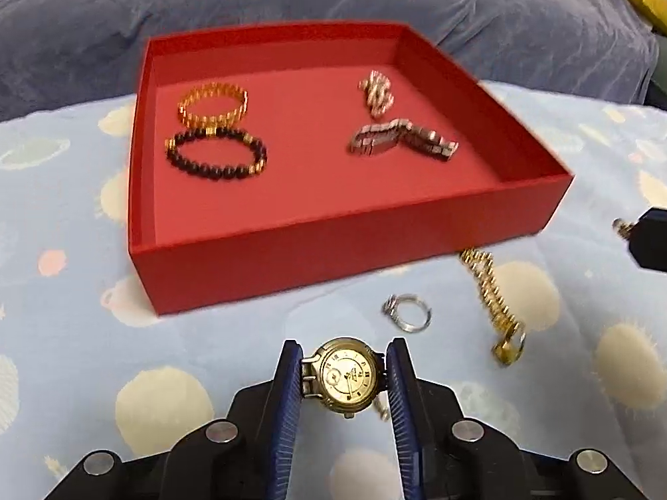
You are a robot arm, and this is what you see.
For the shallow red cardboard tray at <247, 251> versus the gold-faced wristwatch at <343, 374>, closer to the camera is the gold-faced wristwatch.
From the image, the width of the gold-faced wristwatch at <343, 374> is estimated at 0.023 metres.
